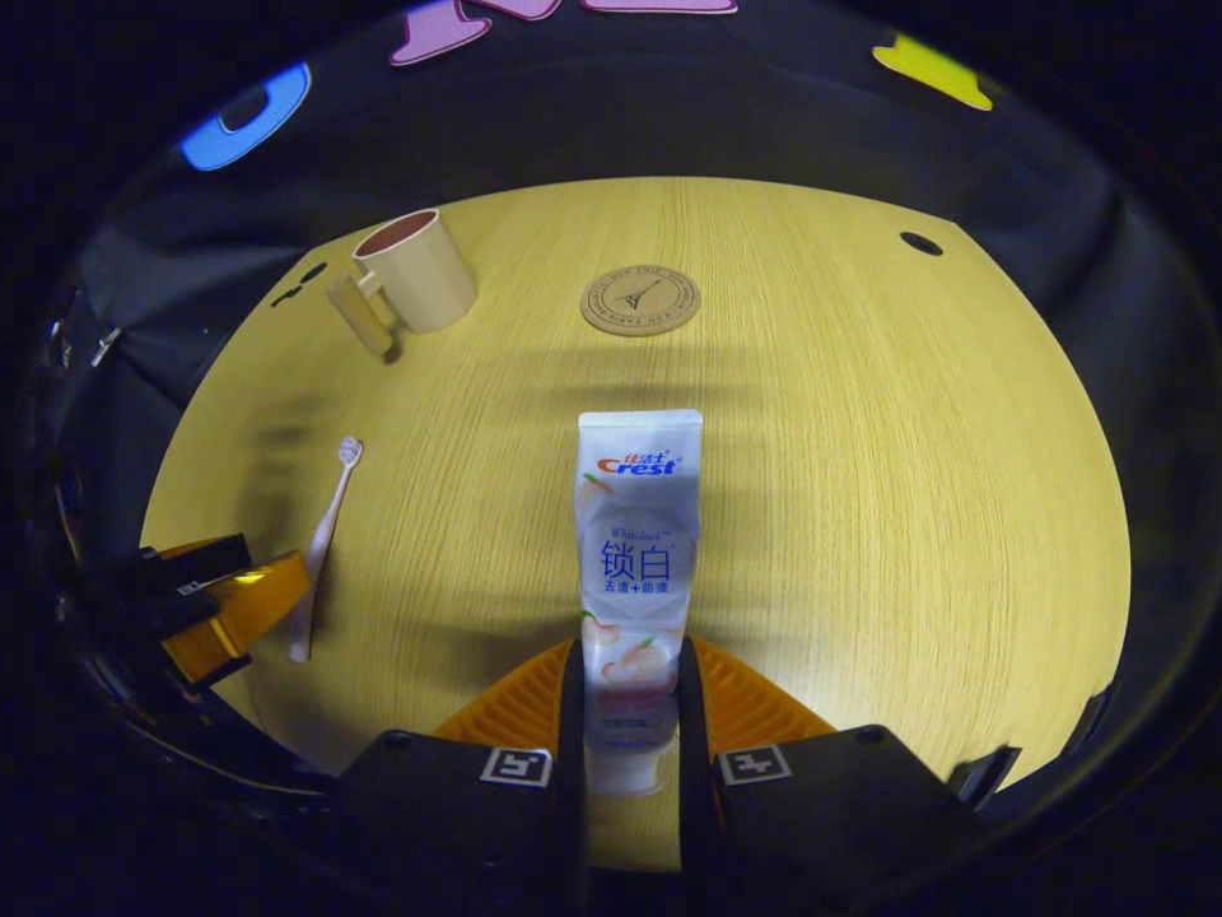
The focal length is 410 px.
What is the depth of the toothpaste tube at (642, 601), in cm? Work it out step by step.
Physical size ~ 3.2 cm
Opposite edges: (582, 599), (689, 603)
Apparent size = sqrt((689 - 582)**2 + (603 - 599)**2) = 107 px
Distance = focal length * physical size / apparent size = 410 * 3.2 / 107 = 12.3 cm
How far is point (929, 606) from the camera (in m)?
0.17
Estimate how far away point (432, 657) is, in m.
0.18
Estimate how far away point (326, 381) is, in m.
0.29
